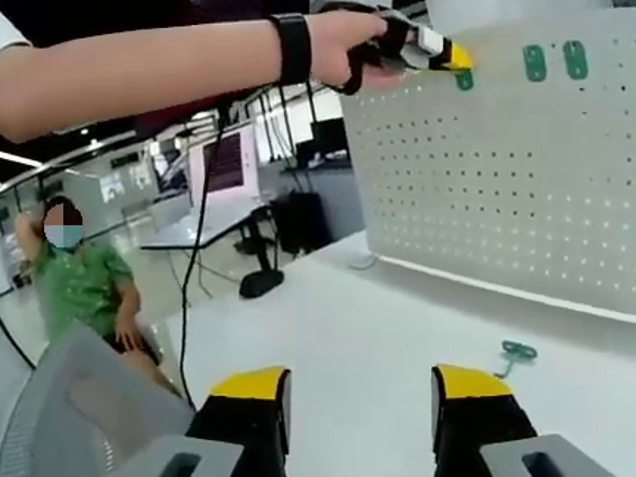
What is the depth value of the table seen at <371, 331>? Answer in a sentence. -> The distance between the camera and the table seen at <371, 331> comes out to 40.8 cm.
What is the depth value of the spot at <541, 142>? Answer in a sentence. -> The distance between the camera and the spot at <541, 142> comes out to 28.0 cm.
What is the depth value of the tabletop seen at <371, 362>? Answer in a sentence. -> The distance between the camera and the tabletop seen at <371, 362> comes out to 35.0 cm.
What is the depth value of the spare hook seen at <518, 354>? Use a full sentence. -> The distance between the camera and the spare hook seen at <518, 354> comes out to 26.9 cm.
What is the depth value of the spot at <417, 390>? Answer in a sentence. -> The distance between the camera and the spot at <417, 390> comes out to 28.7 cm.
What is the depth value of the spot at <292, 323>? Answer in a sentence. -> The distance between the camera and the spot at <292, 323> comes out to 47.7 cm.
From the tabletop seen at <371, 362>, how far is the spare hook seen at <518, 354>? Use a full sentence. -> The distance from the tabletop seen at <371, 362> to the spare hook seen at <518, 354> is 17.3 cm.
